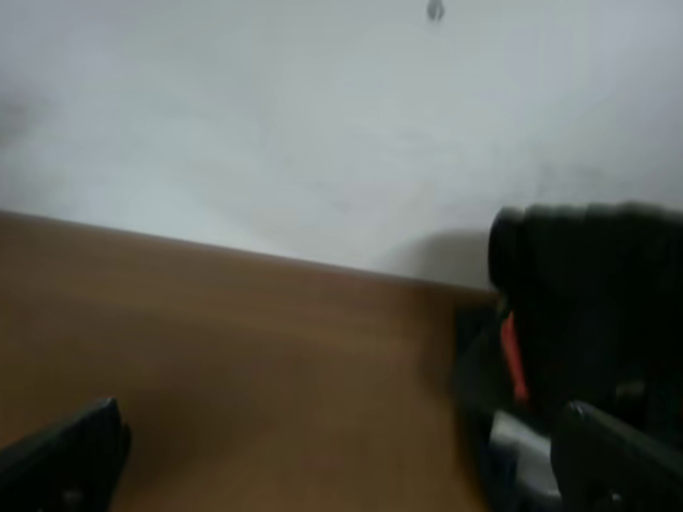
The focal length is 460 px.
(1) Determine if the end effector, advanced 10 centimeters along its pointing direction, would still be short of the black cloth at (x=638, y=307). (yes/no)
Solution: Yes
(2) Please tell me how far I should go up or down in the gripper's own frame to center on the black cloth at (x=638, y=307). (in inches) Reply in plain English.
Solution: The TCP, moving up or down in the tool frame to center on the black cloth at (x=638, y=307), needs to go 4.1 inches down.
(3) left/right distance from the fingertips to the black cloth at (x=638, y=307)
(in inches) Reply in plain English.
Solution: Relative to the jaws, the side-to-side position of the black cloth at (x=638, y=307) is 8.5 inches right.
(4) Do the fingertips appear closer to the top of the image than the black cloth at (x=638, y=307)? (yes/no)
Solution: No.
